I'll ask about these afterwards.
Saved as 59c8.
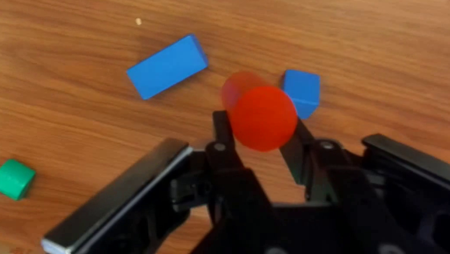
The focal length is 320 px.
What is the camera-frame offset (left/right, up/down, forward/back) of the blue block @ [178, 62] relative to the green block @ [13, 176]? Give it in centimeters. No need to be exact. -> 16 cm right, 10 cm up, 5 cm back
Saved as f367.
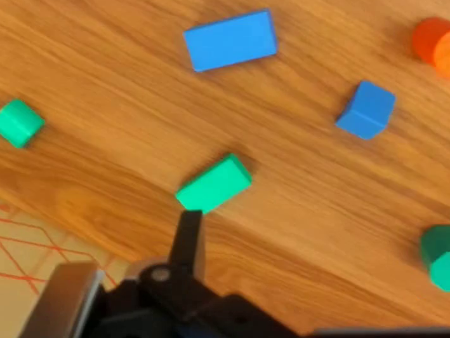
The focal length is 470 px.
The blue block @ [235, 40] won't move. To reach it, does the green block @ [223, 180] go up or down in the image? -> Up
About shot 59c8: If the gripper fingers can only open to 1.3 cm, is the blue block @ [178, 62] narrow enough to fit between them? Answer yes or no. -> No
